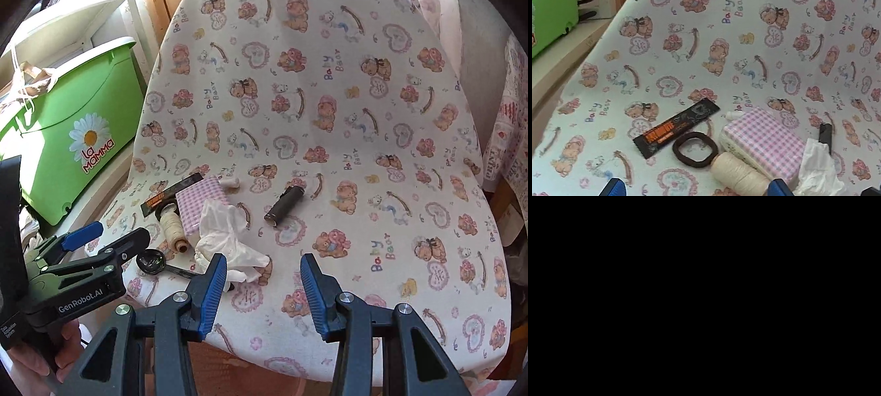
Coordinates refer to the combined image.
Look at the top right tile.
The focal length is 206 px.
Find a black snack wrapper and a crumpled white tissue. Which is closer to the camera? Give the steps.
Black snack wrapper: pixel (676, 127), depth ≈ 19.6 cm
Crumpled white tissue: pixel (819, 176), depth ≈ 14.4 cm
Compare the depths: 14.4 < 19.6
Closer: crumpled white tissue
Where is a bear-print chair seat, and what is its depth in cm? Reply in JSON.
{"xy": [684, 76], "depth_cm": 25.4}
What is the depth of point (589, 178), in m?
0.156
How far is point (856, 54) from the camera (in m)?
0.228
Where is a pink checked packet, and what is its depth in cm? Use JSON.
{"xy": [765, 144], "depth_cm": 16.0}
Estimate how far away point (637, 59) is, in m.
0.239
